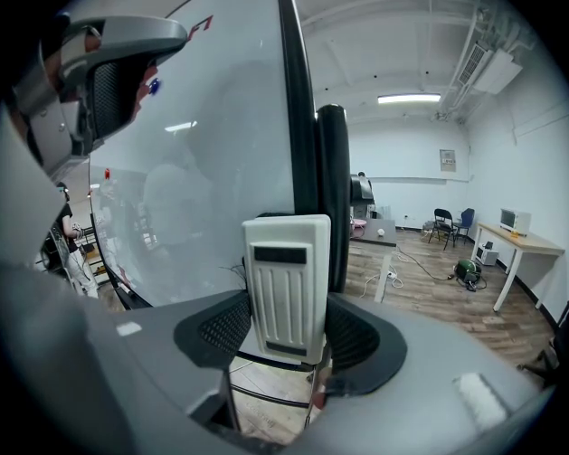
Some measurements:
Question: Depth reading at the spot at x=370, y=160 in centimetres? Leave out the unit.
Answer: 317

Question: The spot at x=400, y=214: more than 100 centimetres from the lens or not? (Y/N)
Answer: Y

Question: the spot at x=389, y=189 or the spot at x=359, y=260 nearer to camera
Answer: spot at x=359, y=260

